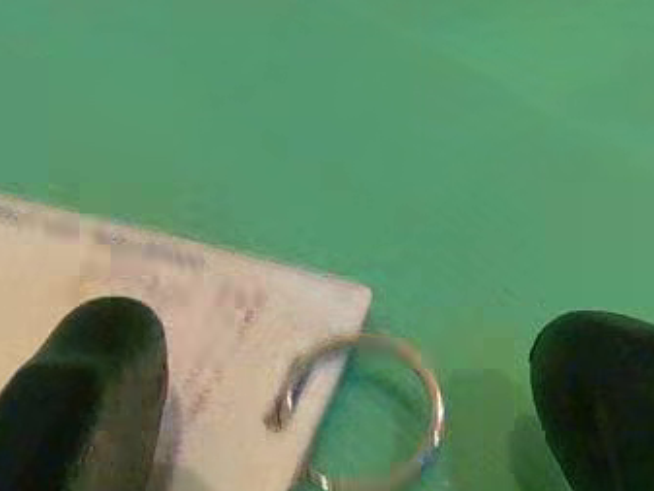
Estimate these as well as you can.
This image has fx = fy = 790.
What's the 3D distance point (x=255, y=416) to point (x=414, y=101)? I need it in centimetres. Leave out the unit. 10.5
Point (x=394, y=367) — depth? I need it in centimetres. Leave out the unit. 13.0
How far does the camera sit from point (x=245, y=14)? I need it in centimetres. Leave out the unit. 22.6
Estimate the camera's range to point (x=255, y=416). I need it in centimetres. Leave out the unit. 11.6
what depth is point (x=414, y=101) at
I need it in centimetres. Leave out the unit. 19.5
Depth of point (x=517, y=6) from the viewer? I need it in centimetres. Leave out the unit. 23.0
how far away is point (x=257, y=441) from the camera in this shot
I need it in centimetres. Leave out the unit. 11.3
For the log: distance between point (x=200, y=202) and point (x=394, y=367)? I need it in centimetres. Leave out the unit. 6.1
